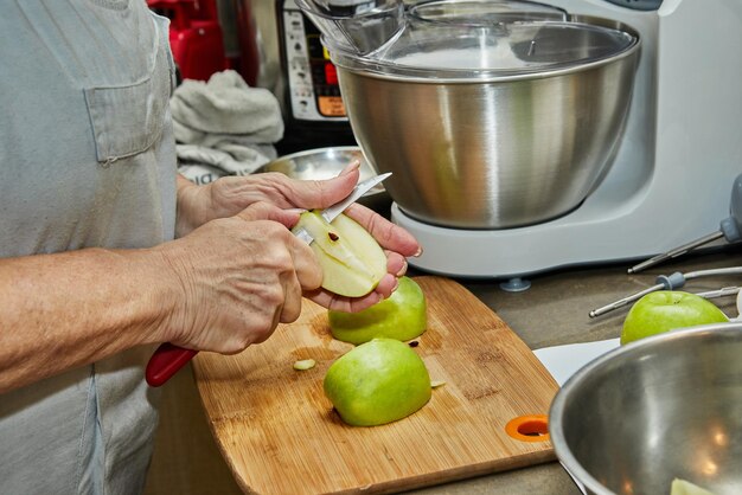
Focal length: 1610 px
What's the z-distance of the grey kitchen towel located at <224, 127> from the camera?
169.9 centimeters
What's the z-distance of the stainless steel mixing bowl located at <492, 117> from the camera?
122.3 centimeters
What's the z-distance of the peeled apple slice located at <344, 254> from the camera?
118.2 centimeters
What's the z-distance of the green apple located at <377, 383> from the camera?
110.1 centimeters
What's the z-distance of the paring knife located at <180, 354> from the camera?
110.3 centimeters
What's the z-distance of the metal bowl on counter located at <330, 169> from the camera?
160.1 centimeters
